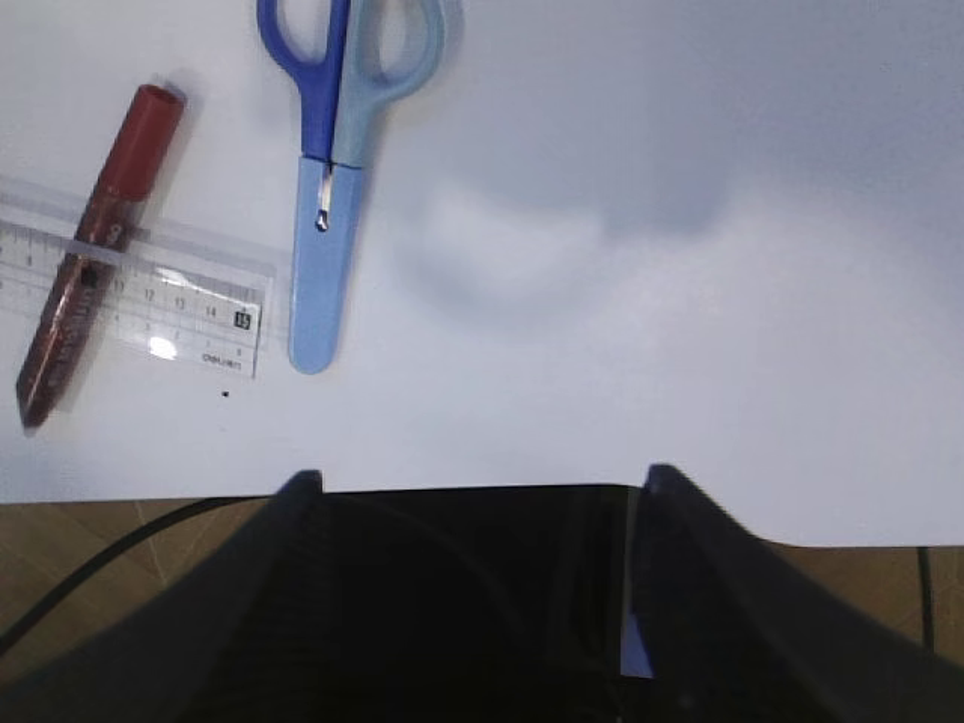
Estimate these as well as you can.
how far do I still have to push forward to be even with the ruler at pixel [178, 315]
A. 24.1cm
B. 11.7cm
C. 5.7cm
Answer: B
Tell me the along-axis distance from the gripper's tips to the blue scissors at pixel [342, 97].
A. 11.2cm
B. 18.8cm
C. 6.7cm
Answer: A
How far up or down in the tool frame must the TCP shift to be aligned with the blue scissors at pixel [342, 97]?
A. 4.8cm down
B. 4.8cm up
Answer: B
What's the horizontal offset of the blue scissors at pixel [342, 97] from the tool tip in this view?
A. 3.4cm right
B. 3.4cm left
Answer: B
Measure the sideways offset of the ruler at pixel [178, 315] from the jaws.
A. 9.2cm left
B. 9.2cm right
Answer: A
